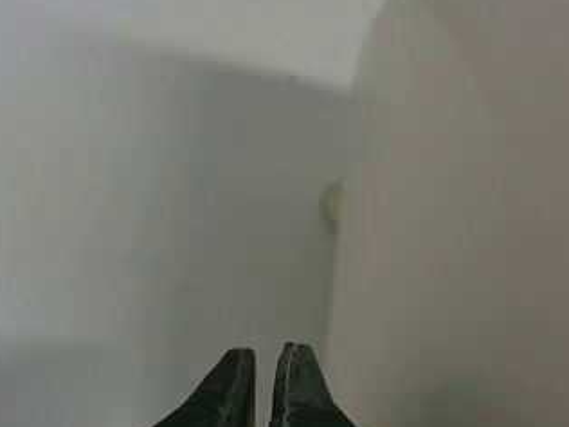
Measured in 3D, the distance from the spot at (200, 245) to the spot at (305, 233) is 2 inches.
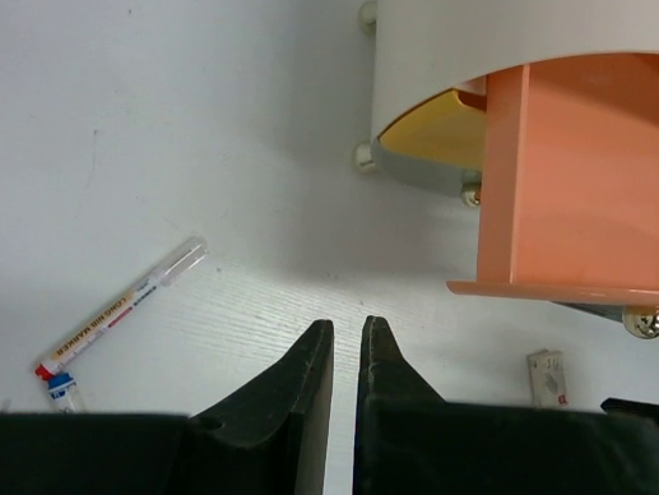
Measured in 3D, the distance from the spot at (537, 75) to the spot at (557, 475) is 11 inches.
